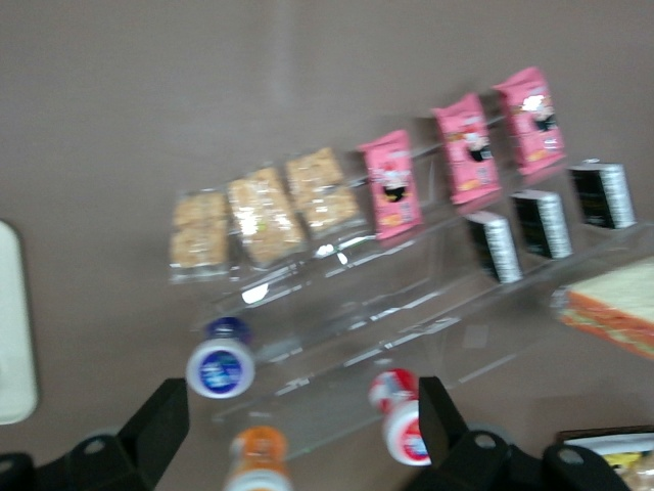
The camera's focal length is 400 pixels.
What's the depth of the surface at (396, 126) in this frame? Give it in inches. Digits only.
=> 20.6
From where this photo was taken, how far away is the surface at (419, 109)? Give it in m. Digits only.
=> 0.525
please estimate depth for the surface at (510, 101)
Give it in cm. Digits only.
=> 48.2
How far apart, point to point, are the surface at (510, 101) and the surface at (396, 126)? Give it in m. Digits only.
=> 0.141
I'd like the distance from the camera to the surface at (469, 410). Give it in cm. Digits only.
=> 61.4
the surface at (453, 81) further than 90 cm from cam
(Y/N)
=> N.
